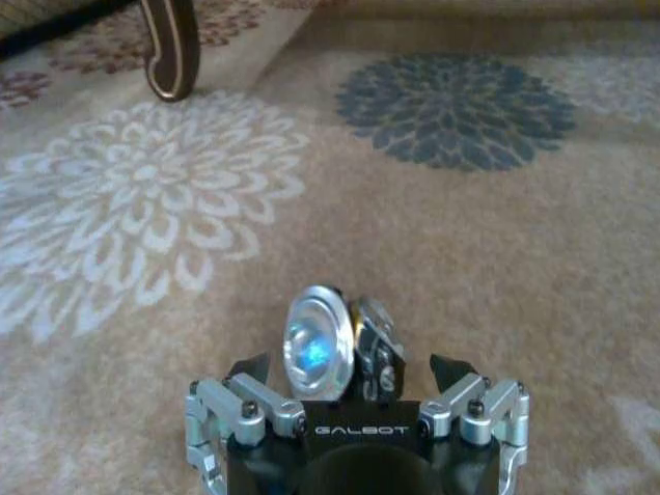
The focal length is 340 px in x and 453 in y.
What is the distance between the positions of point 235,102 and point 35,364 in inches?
16.60

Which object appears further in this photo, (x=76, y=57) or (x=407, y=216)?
(x=76, y=57)

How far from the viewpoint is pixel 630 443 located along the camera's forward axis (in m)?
0.214

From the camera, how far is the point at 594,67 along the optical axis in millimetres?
588

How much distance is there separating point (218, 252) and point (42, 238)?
219mm

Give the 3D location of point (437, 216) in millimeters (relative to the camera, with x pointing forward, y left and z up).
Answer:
(369, -118, 26)

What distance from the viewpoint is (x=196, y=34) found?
1.971 ft

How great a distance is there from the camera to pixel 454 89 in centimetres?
57.4

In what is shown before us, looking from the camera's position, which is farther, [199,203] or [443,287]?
[199,203]

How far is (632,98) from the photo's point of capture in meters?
0.508

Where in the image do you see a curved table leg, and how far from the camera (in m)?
(169,46), 0.573 m

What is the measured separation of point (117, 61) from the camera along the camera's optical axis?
77.6cm

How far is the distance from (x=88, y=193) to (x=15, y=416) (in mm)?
252

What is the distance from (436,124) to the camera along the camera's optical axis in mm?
501

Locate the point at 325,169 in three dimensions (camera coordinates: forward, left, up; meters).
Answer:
(0.444, 0.006, 0.077)

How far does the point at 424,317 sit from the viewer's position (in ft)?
0.943

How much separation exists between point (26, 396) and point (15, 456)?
4.0 centimetres
